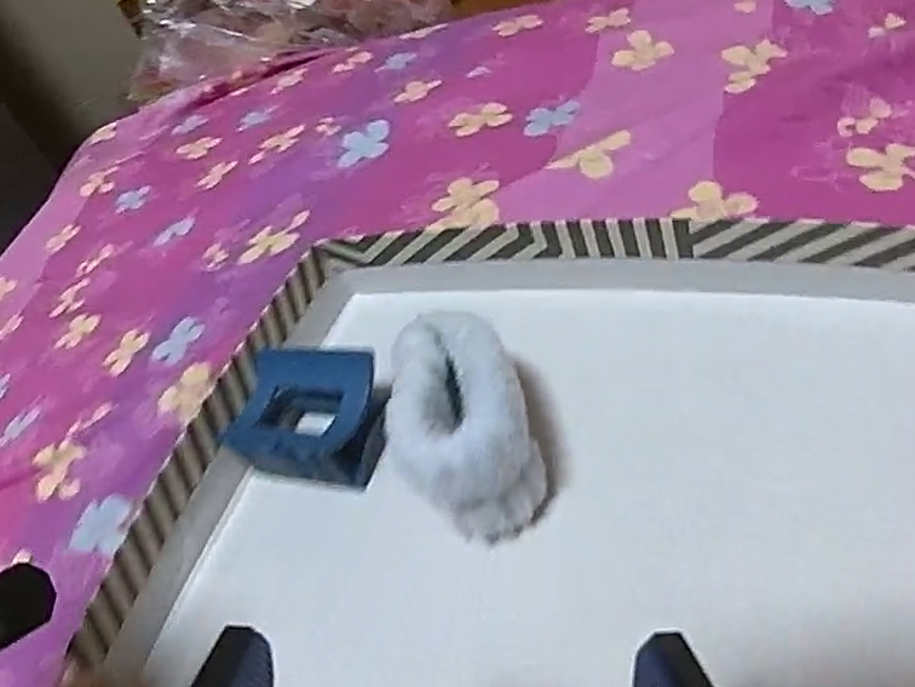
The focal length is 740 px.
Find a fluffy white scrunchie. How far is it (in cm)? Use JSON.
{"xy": [462, 446], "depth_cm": 22.0}
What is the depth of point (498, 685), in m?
0.221
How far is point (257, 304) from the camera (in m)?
0.414
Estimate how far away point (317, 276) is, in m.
0.350
